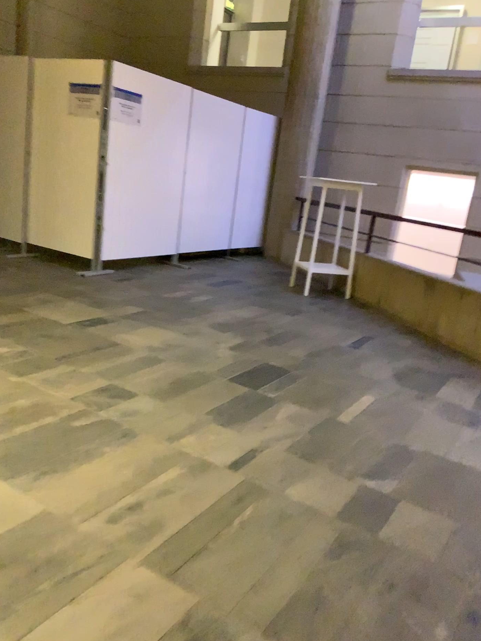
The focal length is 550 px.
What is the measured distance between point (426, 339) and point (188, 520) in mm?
3244

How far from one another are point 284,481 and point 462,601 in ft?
2.37

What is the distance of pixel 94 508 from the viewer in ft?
5.90

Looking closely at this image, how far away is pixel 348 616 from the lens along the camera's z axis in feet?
4.90

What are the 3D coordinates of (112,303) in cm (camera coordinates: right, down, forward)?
(-100, -14, 432)

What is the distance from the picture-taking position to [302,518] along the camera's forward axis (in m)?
1.90

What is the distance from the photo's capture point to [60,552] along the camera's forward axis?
5.19 ft

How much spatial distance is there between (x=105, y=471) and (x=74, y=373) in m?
0.97

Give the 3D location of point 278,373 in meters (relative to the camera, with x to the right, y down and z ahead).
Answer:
(0.23, 0.31, 3.29)

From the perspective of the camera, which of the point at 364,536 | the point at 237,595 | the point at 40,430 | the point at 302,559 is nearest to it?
the point at 237,595

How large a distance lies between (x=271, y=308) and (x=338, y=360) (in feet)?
4.19

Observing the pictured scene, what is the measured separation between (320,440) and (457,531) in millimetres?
702

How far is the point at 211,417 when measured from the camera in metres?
2.57

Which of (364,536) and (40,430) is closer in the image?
(364,536)

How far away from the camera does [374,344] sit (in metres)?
4.13

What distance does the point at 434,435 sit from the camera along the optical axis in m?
2.72

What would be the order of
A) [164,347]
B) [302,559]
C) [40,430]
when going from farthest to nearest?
[164,347], [40,430], [302,559]

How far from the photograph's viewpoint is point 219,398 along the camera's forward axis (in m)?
2.79

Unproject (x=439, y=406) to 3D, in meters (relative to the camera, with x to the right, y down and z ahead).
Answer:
(1.12, 0.48, 3.10)

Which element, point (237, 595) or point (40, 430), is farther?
point (40, 430)

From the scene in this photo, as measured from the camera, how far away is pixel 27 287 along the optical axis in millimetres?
4480

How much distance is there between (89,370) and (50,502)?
1.19 m
